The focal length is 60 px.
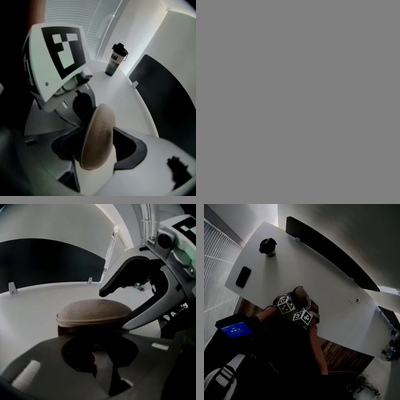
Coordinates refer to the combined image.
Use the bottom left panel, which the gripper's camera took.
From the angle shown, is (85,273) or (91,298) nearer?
(91,298)

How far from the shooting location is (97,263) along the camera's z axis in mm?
463

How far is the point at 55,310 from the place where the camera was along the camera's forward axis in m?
0.167

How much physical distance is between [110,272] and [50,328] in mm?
179

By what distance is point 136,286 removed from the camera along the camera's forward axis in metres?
1.503

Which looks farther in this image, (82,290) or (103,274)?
(103,274)

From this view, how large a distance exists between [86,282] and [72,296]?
282 millimetres

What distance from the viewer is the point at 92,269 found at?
46.5 centimetres

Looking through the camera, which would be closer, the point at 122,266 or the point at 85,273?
the point at 122,266

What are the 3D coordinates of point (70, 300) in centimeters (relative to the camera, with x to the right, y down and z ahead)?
(-11.6, -0.6, 23.3)

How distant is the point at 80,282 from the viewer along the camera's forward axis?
0.460m

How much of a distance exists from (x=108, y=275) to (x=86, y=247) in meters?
0.686

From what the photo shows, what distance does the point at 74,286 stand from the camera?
385 millimetres

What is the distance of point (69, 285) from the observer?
382 millimetres

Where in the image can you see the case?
(94, 310)

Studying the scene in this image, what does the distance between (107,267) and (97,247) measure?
454mm

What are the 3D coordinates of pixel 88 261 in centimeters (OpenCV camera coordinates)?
(-7.6, -30.9, 39.0)

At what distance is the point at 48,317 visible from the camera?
0.447ft
